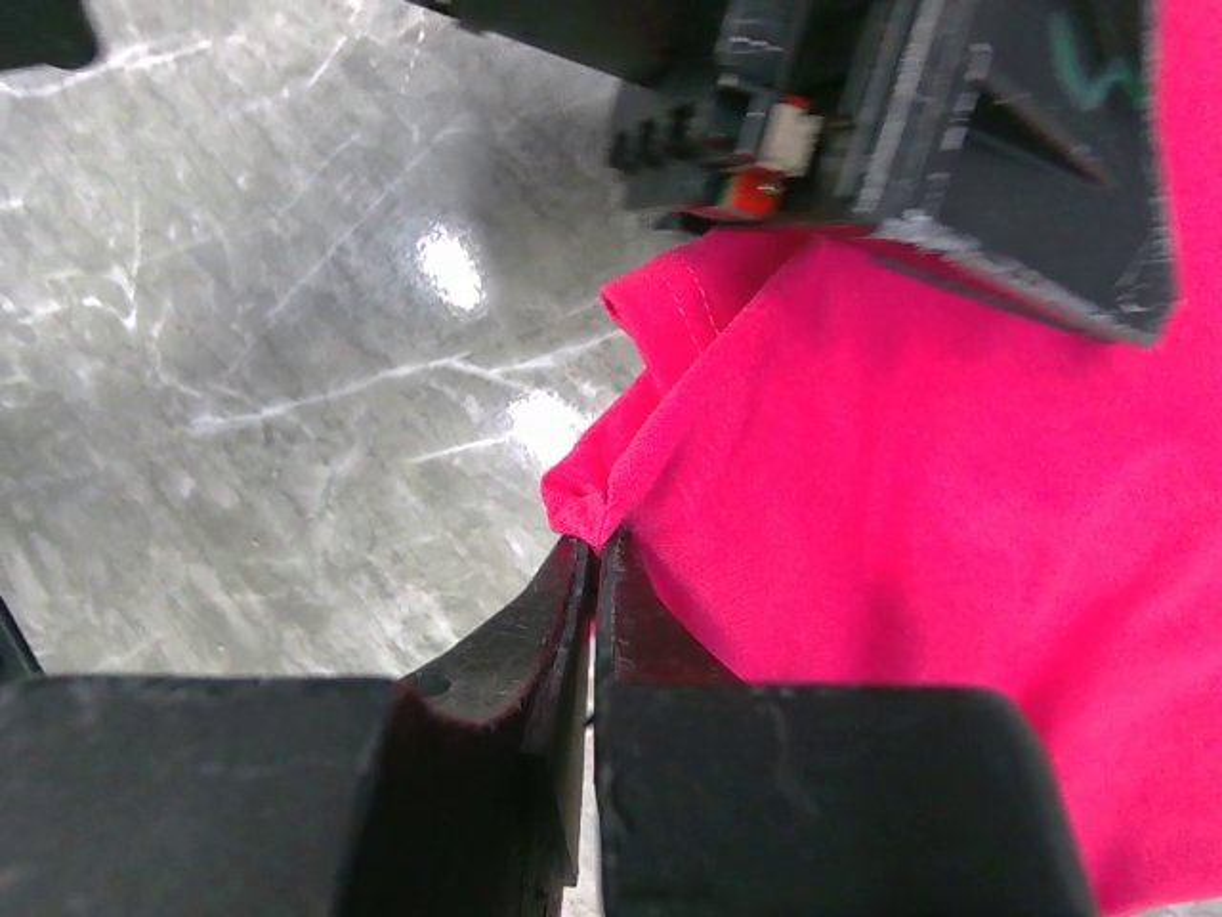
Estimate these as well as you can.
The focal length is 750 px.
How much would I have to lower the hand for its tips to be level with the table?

8.9 cm

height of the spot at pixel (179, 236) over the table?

0.0 cm

